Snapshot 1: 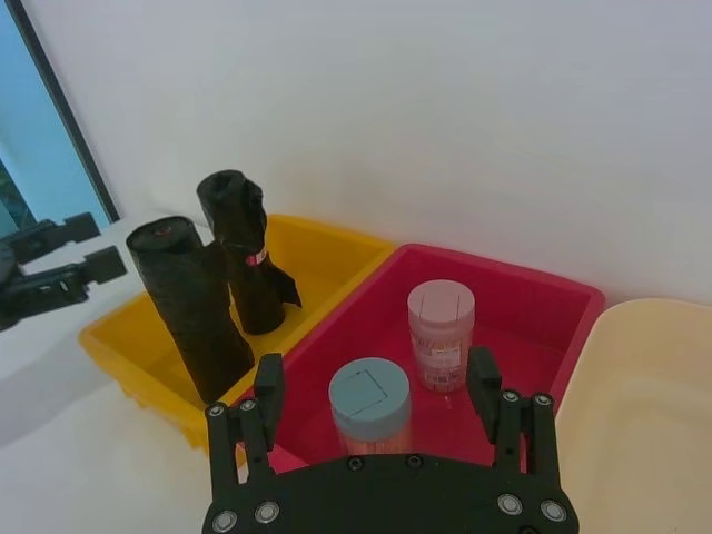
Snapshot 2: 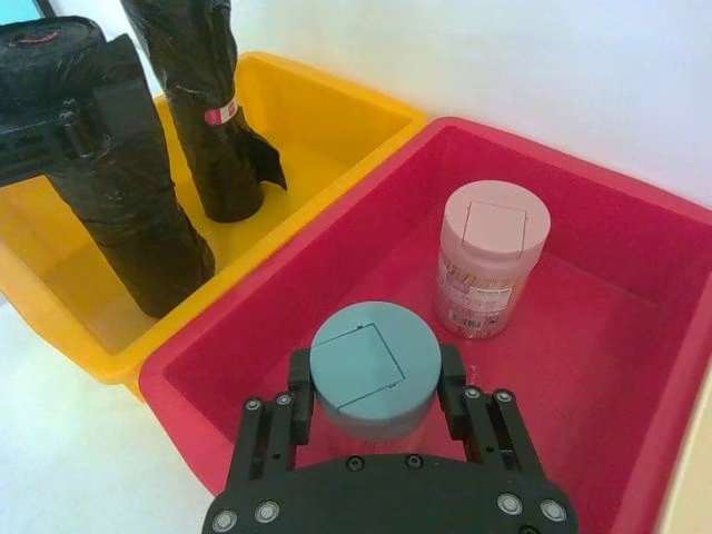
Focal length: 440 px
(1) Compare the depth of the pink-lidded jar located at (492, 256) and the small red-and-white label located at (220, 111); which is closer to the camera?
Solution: The pink-lidded jar.
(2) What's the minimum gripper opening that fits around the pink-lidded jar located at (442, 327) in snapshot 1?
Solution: Approx. 1.8 in.
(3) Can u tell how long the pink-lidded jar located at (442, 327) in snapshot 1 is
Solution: Approx. 3.6 in.
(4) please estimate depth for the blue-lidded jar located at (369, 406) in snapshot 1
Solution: Approx. 9.9 in.
